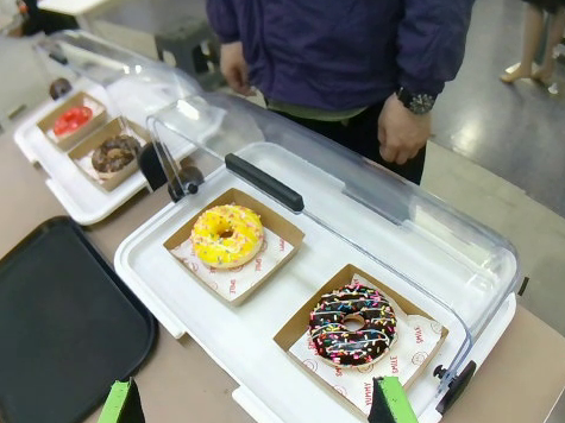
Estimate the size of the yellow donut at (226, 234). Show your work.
True size ≈ 9.1 cm
Opposite edges: (193, 244), (261, 227)
Size in the image = √((261 − 193)² + (244 − 227)²) = 70 px
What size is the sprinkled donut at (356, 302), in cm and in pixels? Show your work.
True size ≈ 9.0 cm
Opposite edges: (314, 343), (392, 309)
Size in the image = √((392 − 314)² + (343 − 309)²) = 85 px
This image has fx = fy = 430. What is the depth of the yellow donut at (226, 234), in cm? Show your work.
Distance = focal length × true size / size in the image = 430 × 9.1 / 70 = 55.9 cm
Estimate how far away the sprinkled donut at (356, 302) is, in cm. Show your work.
Distance = focal length × true size / size in the image = 430 × 9.0 / 85 = 45.5 cm
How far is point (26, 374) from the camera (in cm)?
51.4
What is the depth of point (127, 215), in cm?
65.0
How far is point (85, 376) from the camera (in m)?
0.500
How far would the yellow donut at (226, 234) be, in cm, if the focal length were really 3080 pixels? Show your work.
Distance = focal length × true size / size in the image = 3080 × 9.1 / 70 = 400.4 cm
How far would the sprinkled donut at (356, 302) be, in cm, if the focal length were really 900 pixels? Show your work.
Distance = focal length × true size / size in the image = 900 × 9.0 / 85 = 95.3 cm
